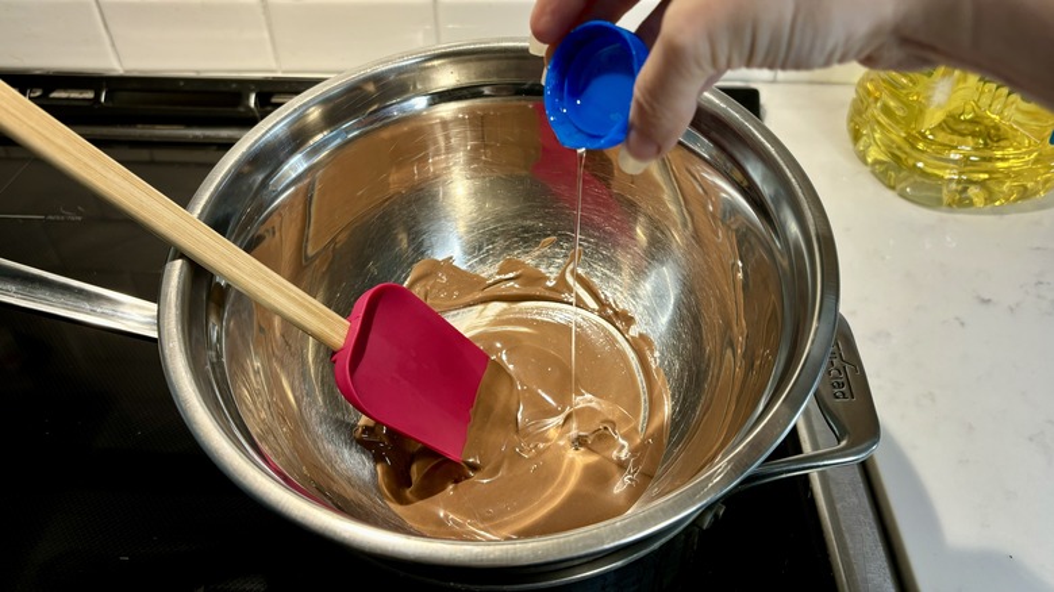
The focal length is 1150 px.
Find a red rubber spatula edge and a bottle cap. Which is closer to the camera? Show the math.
Red rubber spatula edge: at (410, 369), depth ≈ 46.5 cm
Bottle cap: at (593, 84), depth ≈ 39.6 cm
Compare the depths: 39.6 < 46.5
Closer: bottle cap
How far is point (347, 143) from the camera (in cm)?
47.5
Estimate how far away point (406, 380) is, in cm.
46.3
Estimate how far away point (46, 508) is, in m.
0.45
